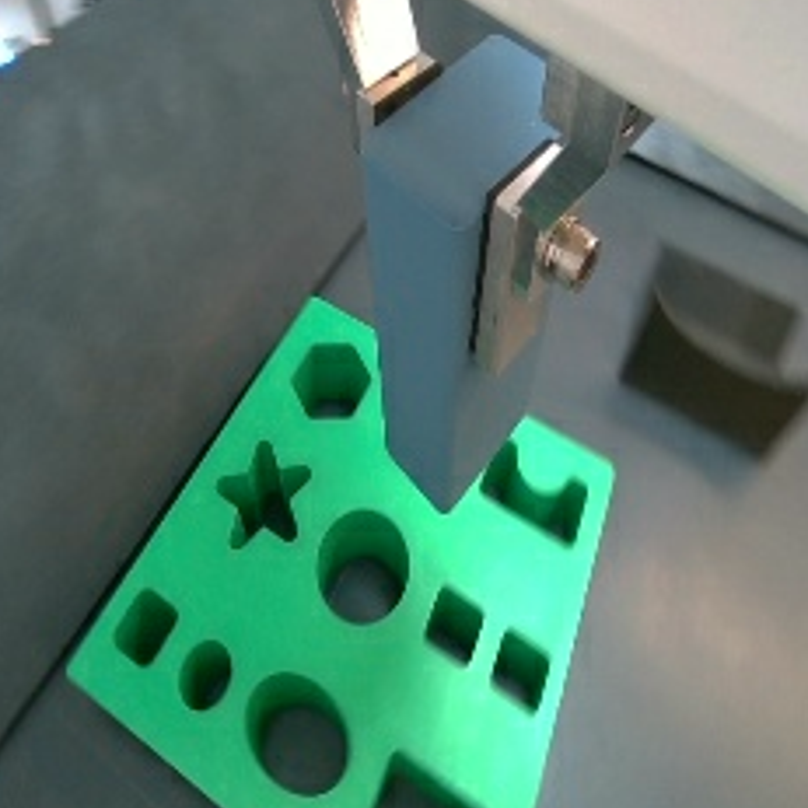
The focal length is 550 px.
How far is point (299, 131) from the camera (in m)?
0.456
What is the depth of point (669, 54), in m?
0.064
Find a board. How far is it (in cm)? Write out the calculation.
Location: (424, 697)
Opposite edges: (174, 504), (555, 718)
Apparent size = √((555 - 174)² + (718 - 504)²) = 437 px
Physical size ≈ 22.9 cm
Distance from the camera = focal length · physical size / apparent size = 550 · 22.9 / 437 = 28.8 cm
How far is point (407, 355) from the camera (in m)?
0.154
